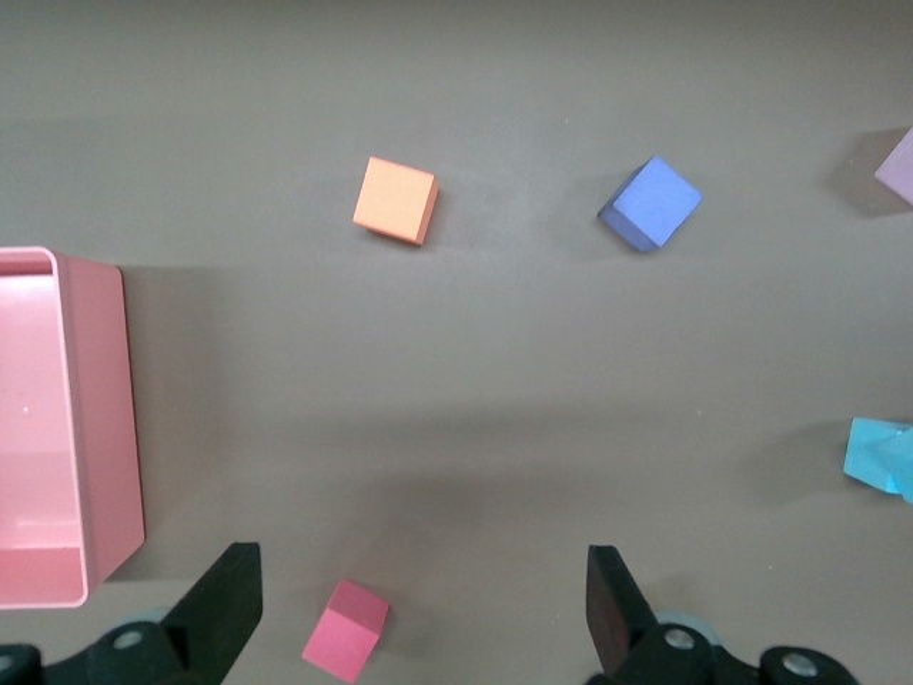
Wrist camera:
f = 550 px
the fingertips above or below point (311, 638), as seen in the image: Above
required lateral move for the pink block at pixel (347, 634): Left
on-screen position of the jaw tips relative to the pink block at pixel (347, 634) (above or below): Above
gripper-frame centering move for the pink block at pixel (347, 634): 10.1 centimeters to the left, 24.9 centimeters down
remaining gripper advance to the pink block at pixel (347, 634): 35.2 centimeters
